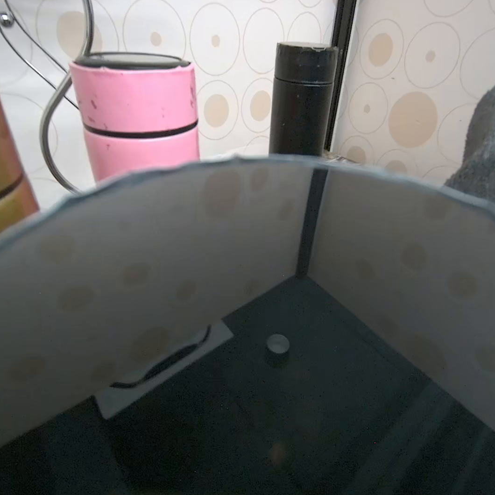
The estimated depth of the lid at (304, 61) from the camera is 301mm.
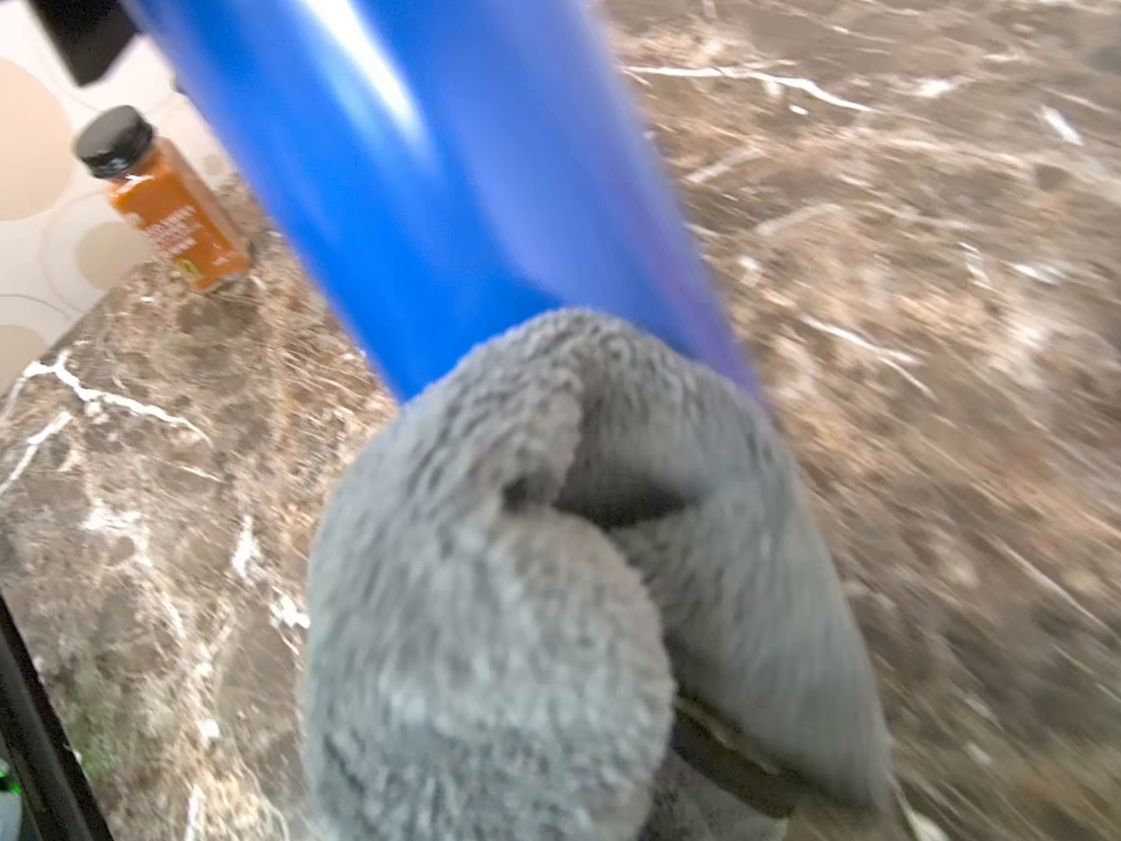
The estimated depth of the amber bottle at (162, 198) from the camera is 338mm.
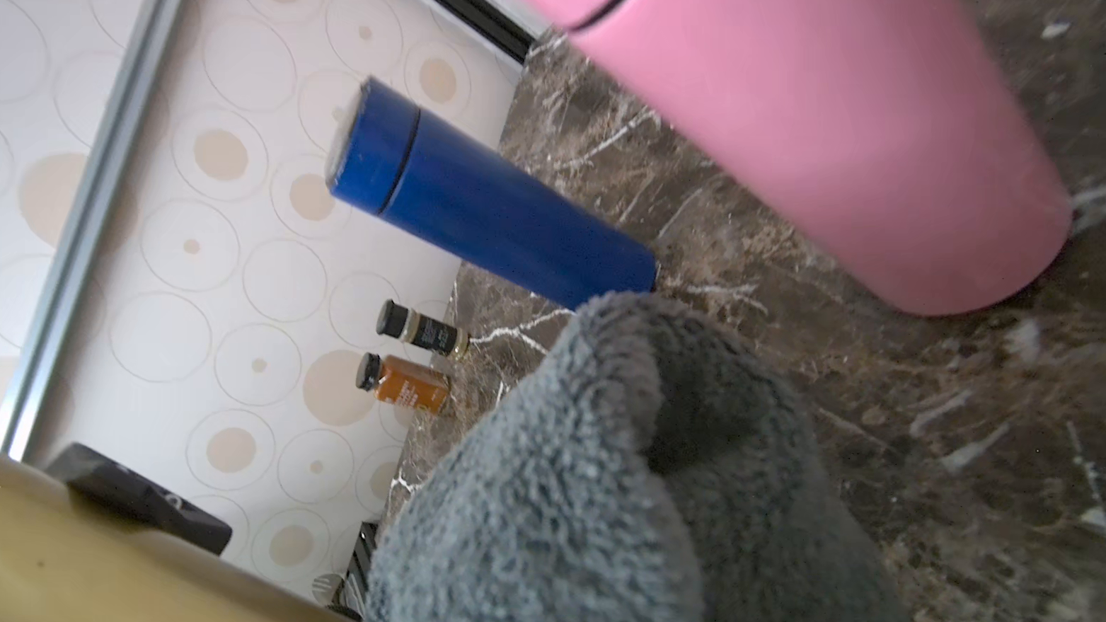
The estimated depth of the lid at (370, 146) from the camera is 243mm.
